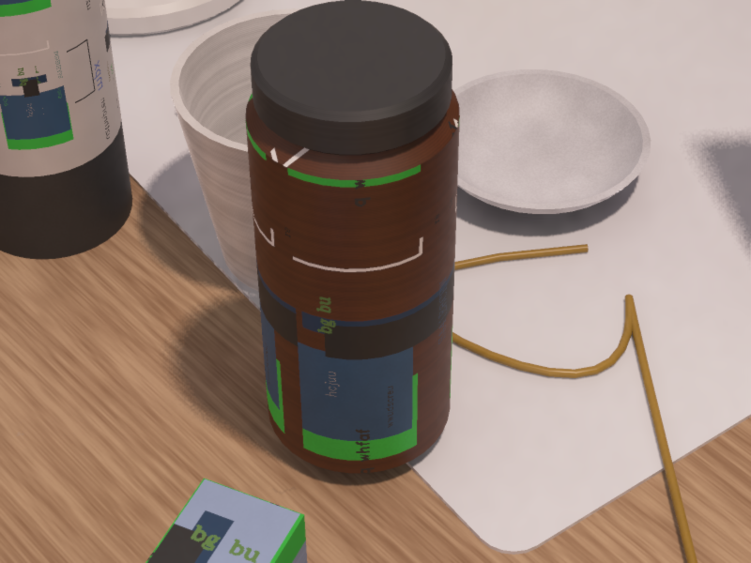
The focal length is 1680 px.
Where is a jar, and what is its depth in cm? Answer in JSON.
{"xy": [355, 231], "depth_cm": 46.7}
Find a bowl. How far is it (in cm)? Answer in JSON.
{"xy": [546, 141], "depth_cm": 66.4}
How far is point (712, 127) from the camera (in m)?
0.676
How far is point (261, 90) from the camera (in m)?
0.454
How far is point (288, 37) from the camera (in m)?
0.468
